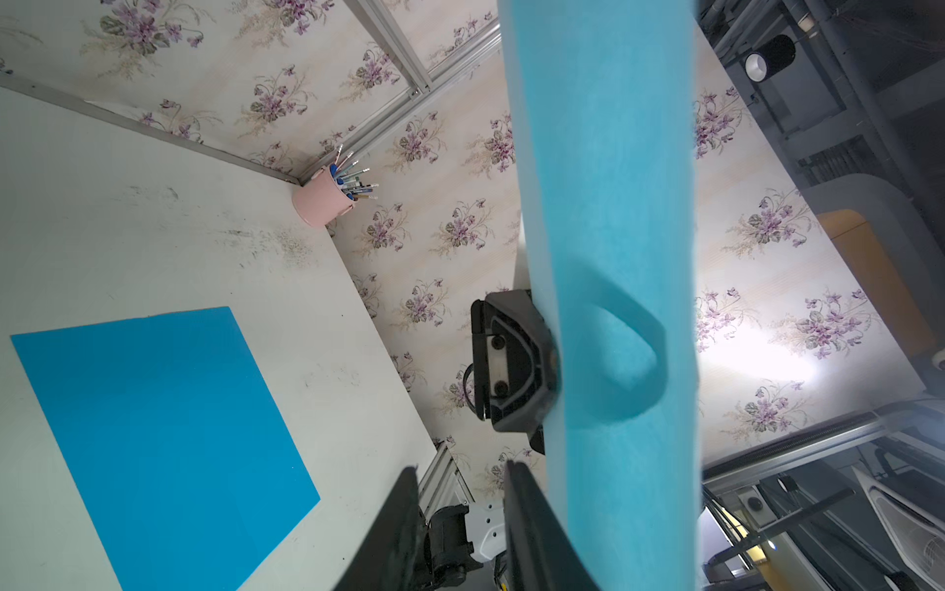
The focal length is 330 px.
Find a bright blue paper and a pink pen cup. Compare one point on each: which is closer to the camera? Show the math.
Bright blue paper: pixel (185, 464), depth ≈ 35.9 cm
Pink pen cup: pixel (320, 202), depth ≈ 75.7 cm
Depths: 35.9 < 75.7
Closer to the camera: bright blue paper
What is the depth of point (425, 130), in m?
0.833
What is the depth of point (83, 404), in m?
0.311
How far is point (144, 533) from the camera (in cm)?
30.7
